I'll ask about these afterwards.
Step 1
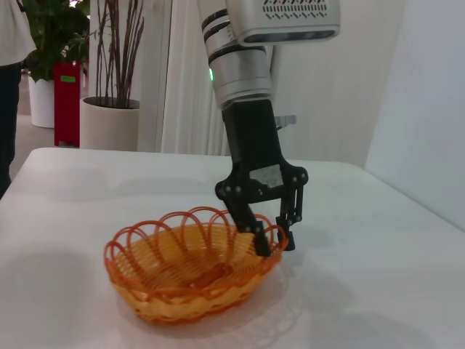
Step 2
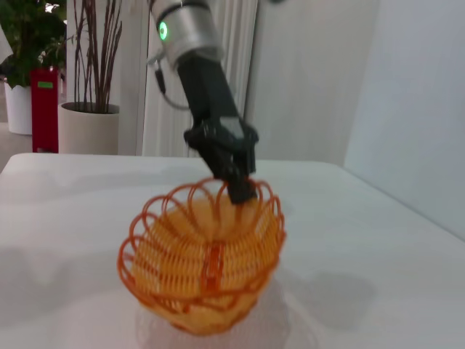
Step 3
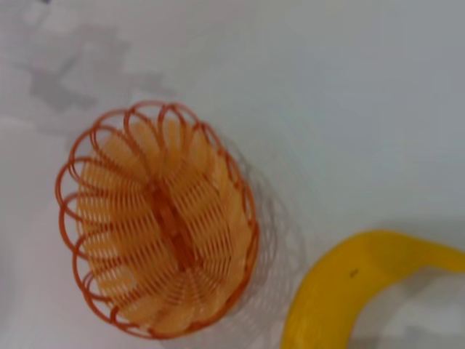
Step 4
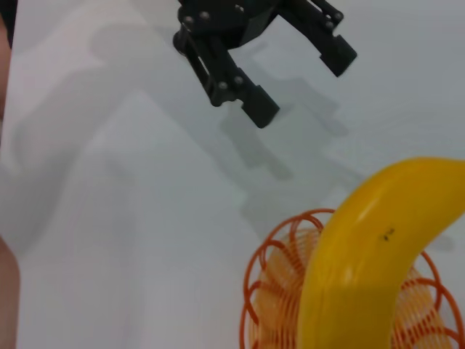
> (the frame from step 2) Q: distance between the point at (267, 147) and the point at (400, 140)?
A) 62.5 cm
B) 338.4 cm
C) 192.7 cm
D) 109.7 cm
A
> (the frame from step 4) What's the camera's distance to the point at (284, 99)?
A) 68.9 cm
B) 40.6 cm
B
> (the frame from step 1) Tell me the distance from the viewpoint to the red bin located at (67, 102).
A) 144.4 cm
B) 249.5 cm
B
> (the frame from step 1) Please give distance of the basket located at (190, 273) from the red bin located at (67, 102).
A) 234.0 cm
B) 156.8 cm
A
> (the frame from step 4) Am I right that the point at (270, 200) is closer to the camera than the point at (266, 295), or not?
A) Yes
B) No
B
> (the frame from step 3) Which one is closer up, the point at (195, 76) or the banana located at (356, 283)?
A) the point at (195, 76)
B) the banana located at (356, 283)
B
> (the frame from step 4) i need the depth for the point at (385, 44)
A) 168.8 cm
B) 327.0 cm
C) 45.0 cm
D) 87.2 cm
C
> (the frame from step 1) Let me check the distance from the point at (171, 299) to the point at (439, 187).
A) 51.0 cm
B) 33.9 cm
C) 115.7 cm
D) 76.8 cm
A
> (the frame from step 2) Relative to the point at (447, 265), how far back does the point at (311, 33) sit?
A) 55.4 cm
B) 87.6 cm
A
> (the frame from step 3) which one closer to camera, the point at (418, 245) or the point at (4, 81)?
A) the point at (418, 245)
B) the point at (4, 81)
A
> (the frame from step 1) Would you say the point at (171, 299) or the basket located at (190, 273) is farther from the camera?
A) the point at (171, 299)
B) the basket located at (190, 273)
B
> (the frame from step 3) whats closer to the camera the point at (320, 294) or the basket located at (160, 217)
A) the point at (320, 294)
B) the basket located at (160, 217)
A
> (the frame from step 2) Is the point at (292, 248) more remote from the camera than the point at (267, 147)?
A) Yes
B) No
B
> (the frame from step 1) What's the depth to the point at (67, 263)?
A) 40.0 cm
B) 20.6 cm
A
